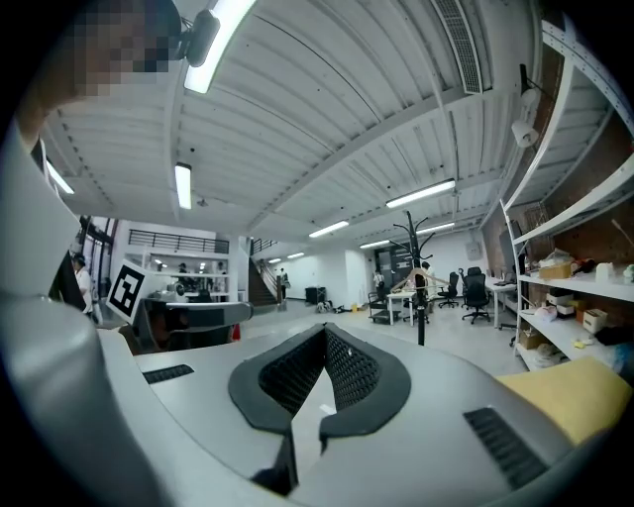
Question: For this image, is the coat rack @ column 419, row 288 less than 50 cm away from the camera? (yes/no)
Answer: No.

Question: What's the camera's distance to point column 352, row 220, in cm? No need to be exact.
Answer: 400 cm.

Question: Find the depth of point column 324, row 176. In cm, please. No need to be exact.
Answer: 197 cm.

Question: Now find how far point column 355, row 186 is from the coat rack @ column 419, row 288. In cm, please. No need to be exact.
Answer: 219 cm.

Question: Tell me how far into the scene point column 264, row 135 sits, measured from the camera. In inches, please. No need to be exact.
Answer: 56 in.

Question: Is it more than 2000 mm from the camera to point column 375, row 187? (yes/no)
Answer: Yes.

